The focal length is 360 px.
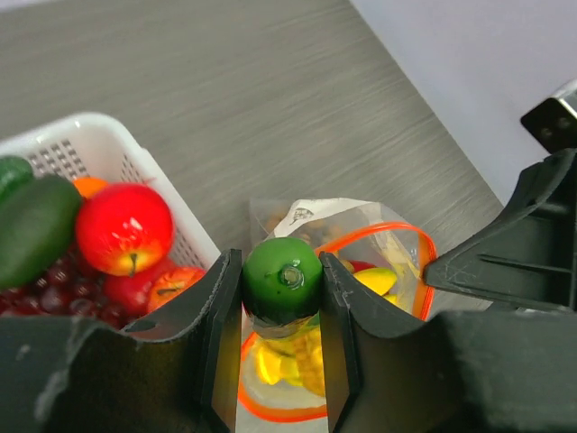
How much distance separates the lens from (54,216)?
11.22 inches

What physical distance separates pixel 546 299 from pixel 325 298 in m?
0.173

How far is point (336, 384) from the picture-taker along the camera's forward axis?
0.309ft

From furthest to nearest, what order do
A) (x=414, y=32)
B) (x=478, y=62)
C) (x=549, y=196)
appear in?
(x=414, y=32) > (x=478, y=62) > (x=549, y=196)

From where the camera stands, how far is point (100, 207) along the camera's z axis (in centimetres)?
27.8

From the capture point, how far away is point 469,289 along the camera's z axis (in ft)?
0.704

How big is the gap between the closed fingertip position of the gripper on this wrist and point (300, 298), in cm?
3.4

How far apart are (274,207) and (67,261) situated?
25.0 cm

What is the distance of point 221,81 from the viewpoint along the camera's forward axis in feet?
1.702

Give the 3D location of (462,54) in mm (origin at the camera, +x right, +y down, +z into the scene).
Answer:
(289, -274, 587)

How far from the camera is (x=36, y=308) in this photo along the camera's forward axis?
28.1cm

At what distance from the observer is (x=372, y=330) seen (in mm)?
70

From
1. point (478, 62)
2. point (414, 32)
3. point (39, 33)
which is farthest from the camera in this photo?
point (414, 32)

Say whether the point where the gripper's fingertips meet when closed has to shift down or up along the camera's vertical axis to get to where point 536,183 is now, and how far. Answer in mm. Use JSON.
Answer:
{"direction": "up", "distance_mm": 41}

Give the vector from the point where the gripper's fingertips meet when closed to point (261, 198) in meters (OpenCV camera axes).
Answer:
(-0.035, -0.044, 0.327)

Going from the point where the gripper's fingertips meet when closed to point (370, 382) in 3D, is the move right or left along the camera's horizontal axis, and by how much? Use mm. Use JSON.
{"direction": "right", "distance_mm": 17}

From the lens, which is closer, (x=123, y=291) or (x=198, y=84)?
(x=123, y=291)

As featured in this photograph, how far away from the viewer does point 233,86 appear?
0.522m

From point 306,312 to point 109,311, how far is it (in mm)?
242

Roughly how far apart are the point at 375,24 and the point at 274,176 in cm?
41.9

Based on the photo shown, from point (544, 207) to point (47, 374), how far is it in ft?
0.841

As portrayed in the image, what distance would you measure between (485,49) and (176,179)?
0.516m

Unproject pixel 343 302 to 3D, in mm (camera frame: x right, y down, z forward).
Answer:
(14, 22, 93)

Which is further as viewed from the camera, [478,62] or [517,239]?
[478,62]

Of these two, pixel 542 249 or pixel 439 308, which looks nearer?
pixel 542 249

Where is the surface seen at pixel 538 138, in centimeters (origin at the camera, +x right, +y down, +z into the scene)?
(19.2, -6.2, 27.0)

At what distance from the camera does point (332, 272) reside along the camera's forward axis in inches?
4.70
